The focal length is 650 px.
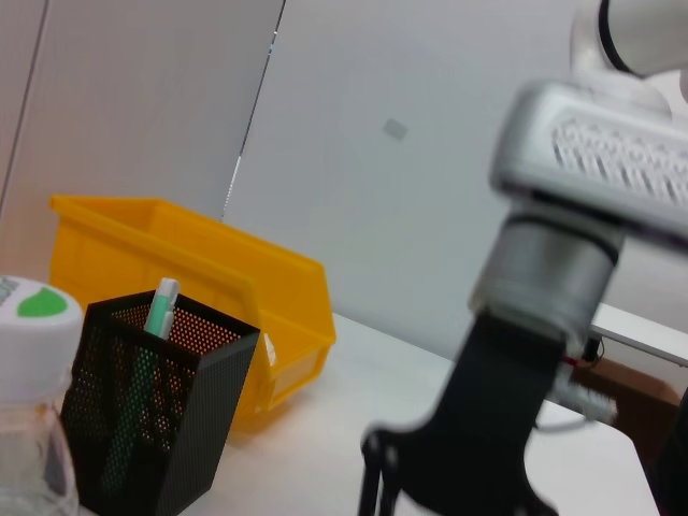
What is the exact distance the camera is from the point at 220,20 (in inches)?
30.01

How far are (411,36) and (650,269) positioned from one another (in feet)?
7.142

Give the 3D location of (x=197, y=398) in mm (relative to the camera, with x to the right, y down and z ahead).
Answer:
(-73, 72, 344)

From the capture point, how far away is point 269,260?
1.951 feet

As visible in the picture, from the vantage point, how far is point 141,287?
0.497 m

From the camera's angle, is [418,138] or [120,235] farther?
[418,138]

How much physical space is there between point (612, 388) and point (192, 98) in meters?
2.110

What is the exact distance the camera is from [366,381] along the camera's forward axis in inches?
27.14

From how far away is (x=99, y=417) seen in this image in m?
0.352

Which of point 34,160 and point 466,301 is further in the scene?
point 466,301

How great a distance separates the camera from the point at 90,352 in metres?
0.349

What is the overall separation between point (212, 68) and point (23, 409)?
2.278ft

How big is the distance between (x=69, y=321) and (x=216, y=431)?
256 millimetres

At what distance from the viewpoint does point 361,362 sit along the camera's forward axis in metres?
0.742

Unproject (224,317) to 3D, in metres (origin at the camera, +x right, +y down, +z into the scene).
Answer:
(-0.069, 0.035, 0.401)

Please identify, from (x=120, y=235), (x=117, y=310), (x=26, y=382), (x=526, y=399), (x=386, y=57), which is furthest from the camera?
(x=386, y=57)

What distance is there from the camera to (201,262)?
0.472m

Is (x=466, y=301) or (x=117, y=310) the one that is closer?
(x=117, y=310)

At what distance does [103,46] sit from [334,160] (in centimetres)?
39.2

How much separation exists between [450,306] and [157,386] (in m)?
0.602

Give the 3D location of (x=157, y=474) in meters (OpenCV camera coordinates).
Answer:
(-0.094, 0.112, 0.345)

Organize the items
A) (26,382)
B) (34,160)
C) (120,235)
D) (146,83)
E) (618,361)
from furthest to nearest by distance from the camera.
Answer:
(618,361) > (146,83) > (34,160) > (120,235) > (26,382)

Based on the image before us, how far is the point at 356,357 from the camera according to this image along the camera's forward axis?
0.752 meters
